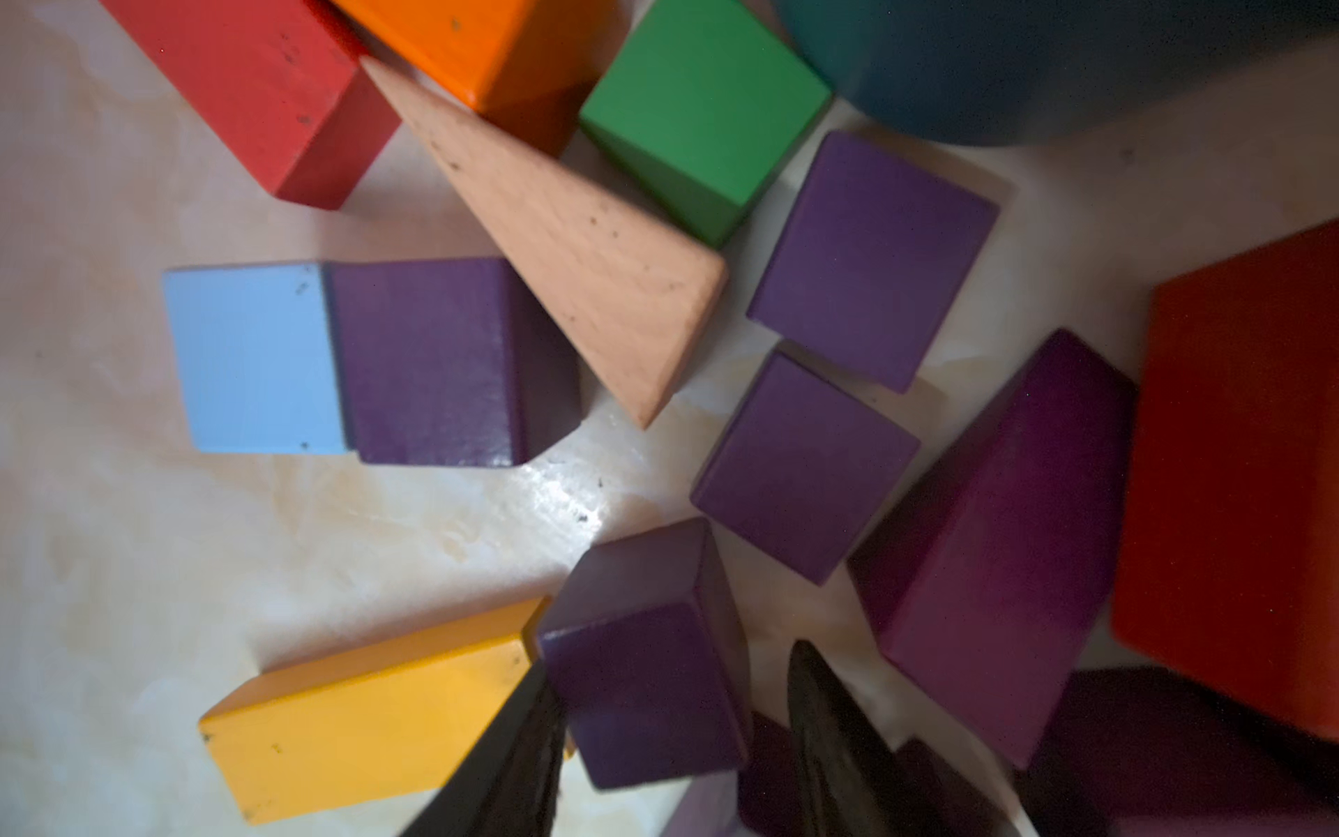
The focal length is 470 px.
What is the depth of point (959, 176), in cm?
8.4
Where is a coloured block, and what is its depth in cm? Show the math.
Position in the image: (695, 109)
Edges: (624, 47), (782, 169)
Size in the image = √((782 − 624)² + (169 − 47)²) = 200 px
Physical size ≈ 3.1 cm
Distance from the camera = focal length × physical size / size in the image = 470 × 3.1 / 200 = 7.3 cm
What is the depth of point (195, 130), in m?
0.102
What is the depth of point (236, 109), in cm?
8.5
